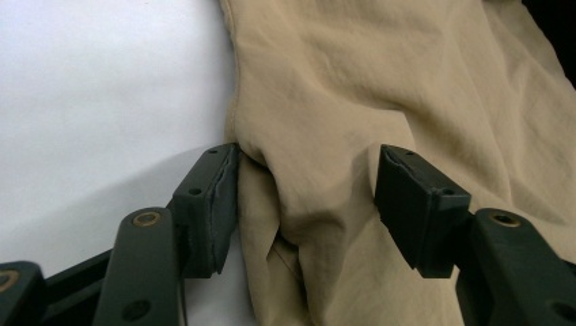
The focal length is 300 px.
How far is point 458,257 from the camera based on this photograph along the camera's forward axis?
0.248 feet

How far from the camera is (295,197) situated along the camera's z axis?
0.093 m

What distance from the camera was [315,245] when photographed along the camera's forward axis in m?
0.097

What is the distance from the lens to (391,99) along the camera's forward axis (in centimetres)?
15.0

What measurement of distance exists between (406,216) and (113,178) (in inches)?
3.54

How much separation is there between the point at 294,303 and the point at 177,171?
2.32 inches

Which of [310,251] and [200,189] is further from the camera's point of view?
[310,251]

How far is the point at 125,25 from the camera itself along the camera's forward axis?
0.109 meters

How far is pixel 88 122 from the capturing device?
9.4 cm

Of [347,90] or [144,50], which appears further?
[347,90]

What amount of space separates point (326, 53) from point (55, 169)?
114 mm

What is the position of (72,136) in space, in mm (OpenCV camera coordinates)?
(-66, -8, 90)

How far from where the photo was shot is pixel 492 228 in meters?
0.066

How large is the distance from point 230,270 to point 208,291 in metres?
0.013

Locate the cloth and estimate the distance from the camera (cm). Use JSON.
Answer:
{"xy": [306, 197], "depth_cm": 9.4}

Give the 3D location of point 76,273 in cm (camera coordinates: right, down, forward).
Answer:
(-4.4, 2.3, 6.0)

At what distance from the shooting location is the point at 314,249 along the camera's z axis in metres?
0.097

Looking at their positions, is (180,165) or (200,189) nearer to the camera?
(200,189)
